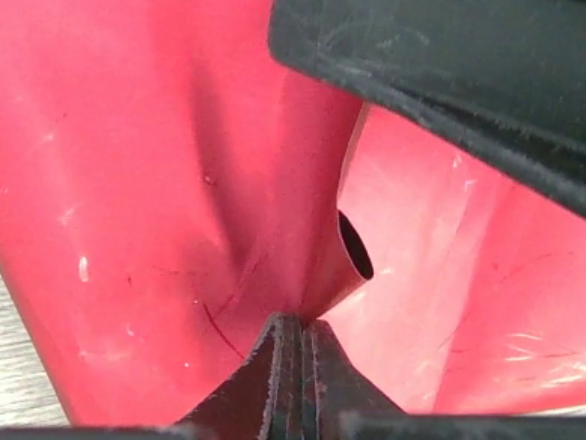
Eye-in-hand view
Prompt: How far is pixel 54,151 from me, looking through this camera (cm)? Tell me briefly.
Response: Seen from the camera, pixel 54,151 lies at a depth of 16.4 centimetres.

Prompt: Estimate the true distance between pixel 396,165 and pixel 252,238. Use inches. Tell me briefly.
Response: Going straight from pixel 396,165 to pixel 252,238 covers 2.0 inches.

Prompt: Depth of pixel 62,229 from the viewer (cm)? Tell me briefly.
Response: Measured from the camera, pixel 62,229 is 16.7 centimetres away.

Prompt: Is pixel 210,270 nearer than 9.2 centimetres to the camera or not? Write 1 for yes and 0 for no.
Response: 0

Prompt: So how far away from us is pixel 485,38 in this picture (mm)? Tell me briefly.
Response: Pixel 485,38 sits 81 millimetres from the camera.

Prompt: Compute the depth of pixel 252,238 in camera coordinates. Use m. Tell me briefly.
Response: The distance from the camera to pixel 252,238 is 0.178 metres.

